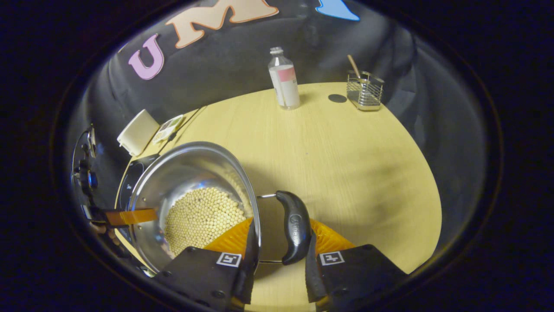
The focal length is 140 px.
Input: Can you tell how far the bottle located at (x=283, y=80) is from the camera?
A: 8.1 centimeters
B: 14.9 centimeters
C: 27.4 centimeters
Output: C
Input: Who is nearer to the camera, the spot at pixel (x=350, y=212) or the spot at pixel (x=160, y=144)?
A: the spot at pixel (x=160, y=144)
B: the spot at pixel (x=350, y=212)
Output: B
Input: i need the depth for the spot at pixel (x=378, y=206)
A: 35.1 centimeters
B: 16.4 centimeters
Output: B
Input: From this vantage point, how far off is the spot at pixel (x=388, y=193)?
A: 3.9 centimeters
B: 10.4 centimeters
C: 6.4 centimeters
D: 16.9 centimeters
Output: D
Input: which is nearer, the spot at pixel (x=320, y=189) or the spot at pixel (x=202, y=138)
A: the spot at pixel (x=320, y=189)
B: the spot at pixel (x=202, y=138)
Output: A
Input: Give me the range from the camera to the spot at pixel (x=386, y=223).
A: 57.0 centimeters
B: 14.3 centimeters
C: 28.5 centimeters
Output: B
Input: What distance is there between the spot at pixel (x=378, y=206) and the bottle located at (x=283, y=80)?
A: 71.6 centimeters
B: 34.4 centimeters
C: 148.9 centimeters
Output: B
